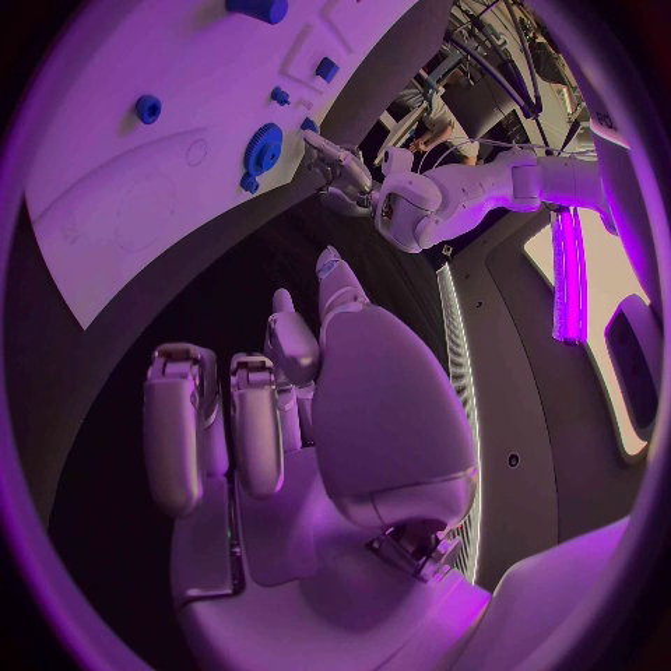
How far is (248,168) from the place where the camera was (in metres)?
0.185

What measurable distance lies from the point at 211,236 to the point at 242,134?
0.151 metres

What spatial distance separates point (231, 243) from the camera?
0.330 m

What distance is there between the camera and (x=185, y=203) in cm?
14.2

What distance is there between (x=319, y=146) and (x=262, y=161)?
0.320 feet

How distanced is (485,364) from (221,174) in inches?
77.83

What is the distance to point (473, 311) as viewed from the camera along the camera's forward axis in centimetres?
173.6

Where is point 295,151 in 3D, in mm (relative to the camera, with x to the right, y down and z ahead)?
(-60, -259, 268)

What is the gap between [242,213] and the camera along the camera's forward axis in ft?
0.963

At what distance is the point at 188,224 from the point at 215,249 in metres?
0.128

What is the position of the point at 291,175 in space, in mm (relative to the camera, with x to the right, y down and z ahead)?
(-79, -264, 330)

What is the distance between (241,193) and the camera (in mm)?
228

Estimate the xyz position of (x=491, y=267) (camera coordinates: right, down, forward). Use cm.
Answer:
(198.3, -66.8, 175.3)

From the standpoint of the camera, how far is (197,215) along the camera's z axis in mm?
175

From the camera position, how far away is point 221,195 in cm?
19.0

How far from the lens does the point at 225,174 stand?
16.9 centimetres

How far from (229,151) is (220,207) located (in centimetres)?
7.2
